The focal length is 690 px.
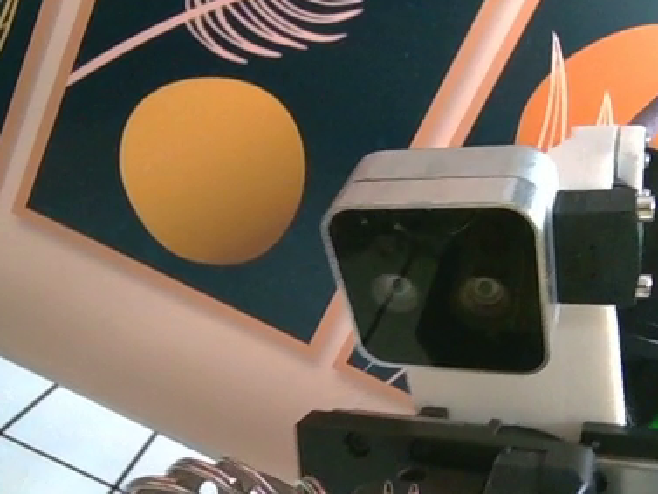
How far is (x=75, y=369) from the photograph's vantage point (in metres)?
0.736

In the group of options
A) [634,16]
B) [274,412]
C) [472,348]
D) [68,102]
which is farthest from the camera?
[274,412]

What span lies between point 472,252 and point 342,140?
52.5cm

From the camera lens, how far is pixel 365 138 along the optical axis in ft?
2.120

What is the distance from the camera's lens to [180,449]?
63.2 centimetres

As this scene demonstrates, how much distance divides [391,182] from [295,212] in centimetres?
53.2

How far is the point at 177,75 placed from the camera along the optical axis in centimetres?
65.5

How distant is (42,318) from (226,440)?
0.745ft

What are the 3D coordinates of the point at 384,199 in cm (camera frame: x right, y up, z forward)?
(1.1, 0.9, 13.7)

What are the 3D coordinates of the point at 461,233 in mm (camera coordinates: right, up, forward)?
(26, 3, 132)

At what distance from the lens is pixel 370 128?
64.4 cm

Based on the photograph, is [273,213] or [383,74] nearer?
[383,74]

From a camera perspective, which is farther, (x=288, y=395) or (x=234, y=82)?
(x=288, y=395)

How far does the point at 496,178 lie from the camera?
13.1 cm

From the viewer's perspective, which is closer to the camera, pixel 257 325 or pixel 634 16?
pixel 634 16

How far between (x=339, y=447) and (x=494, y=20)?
1.731ft

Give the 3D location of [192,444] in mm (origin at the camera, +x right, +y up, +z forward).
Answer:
(-133, -194, 673)

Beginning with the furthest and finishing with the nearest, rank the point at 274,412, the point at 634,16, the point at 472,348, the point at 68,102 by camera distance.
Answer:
the point at 274,412 → the point at 68,102 → the point at 634,16 → the point at 472,348

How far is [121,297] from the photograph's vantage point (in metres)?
0.710

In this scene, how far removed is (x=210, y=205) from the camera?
679mm

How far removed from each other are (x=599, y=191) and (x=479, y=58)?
52.1 centimetres

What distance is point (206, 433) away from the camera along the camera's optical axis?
0.734m

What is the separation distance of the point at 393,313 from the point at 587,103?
0.532m
